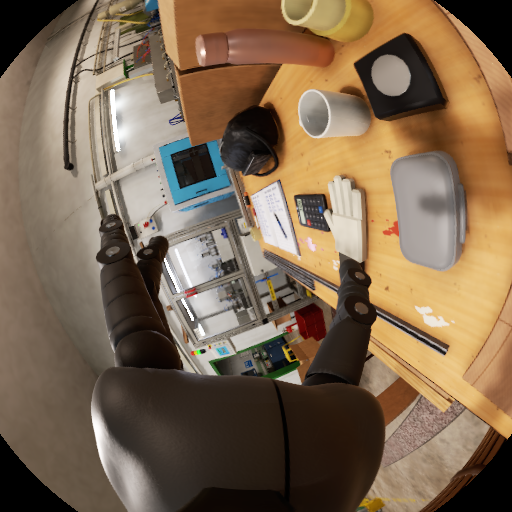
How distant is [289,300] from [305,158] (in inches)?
139.48

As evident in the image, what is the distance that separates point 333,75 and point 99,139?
4.014 metres

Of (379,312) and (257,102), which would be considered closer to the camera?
(379,312)

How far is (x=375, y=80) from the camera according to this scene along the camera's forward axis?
0.126m

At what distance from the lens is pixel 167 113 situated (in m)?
2.418

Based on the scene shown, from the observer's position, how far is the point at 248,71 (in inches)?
13.53

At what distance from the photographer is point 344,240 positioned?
37.8cm

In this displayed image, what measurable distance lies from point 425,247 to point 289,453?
26.1 centimetres

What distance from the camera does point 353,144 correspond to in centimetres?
26.9

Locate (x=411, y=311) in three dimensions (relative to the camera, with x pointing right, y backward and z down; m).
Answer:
(0.293, -0.258, 0.105)

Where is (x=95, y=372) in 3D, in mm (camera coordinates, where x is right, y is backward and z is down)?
(-4195, -2933, 3045)

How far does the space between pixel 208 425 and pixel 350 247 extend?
0.405m

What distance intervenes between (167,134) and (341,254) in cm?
344.8

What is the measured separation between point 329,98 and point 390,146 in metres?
0.118

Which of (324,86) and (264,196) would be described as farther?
(264,196)

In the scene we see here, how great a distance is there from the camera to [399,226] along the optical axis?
0.672 feet

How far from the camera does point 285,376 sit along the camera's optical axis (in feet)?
13.920

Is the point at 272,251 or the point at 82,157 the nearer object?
the point at 272,251

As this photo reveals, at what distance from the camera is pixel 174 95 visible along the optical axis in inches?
64.18

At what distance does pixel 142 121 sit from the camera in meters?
2.329

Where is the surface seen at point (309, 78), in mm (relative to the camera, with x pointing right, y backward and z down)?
(115, -262, -380)

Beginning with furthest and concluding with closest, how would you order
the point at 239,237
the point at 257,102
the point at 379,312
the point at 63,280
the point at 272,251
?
the point at 63,280
the point at 239,237
the point at 272,251
the point at 257,102
the point at 379,312

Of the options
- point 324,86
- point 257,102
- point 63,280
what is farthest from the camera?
point 63,280
